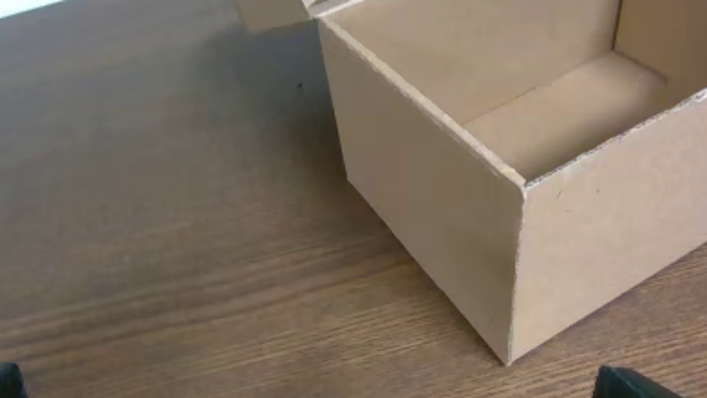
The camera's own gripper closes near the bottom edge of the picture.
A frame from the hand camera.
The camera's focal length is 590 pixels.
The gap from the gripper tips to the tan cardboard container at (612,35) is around 34.4 centimeters.
